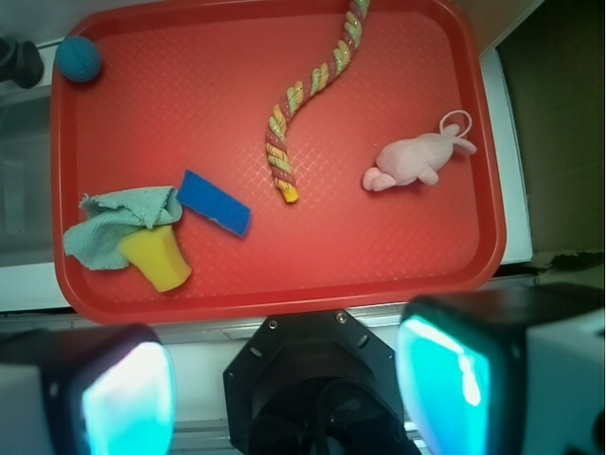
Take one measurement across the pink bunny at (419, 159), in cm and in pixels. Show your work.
True size ≈ 11.2 cm
Edge pixels: (365, 189), (462, 137)
Size in the image = sqrt((462 - 365)^2 + (189 - 137)^2) = 110 px
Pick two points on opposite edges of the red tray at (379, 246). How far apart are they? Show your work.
True size ≈ 44.5 cm
Edge pixels: (52, 169), (491, 140)
Size in the image = sqrt((491 - 52)^2 + (169 - 140)^2) = 440 px
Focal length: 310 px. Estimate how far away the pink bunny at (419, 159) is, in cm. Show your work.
Depth = focal length * true size / size in the image = 310 * 11.2 / 110 = 31.6 cm
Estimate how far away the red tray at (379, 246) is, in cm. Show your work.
Depth = focal length * true size / size in the image = 310 * 44.5 / 440 = 31.4 cm
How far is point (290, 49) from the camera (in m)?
0.324
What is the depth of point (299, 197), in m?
0.315
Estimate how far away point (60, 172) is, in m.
0.300
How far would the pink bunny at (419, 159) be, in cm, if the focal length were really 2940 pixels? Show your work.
Depth = focal length * true size / size in the image = 2940 * 11.2 / 110 = 299.3 cm
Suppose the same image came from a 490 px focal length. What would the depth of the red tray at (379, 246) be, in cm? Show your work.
Depth = focal length * true size / size in the image = 490 * 44.5 / 440 = 49.6 cm
